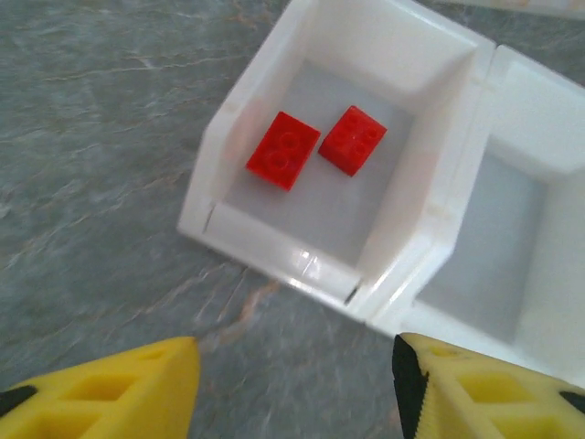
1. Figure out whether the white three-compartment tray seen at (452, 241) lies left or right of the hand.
Easy: right.
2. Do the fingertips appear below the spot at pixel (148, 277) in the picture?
Yes.
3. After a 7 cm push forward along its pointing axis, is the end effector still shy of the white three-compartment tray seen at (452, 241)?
yes
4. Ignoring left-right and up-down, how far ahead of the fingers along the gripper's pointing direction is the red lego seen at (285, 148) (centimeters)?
15.9 cm more.
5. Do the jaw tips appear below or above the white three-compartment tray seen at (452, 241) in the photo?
In the photo, the jaw tips are below the white three-compartment tray seen at (452, 241).
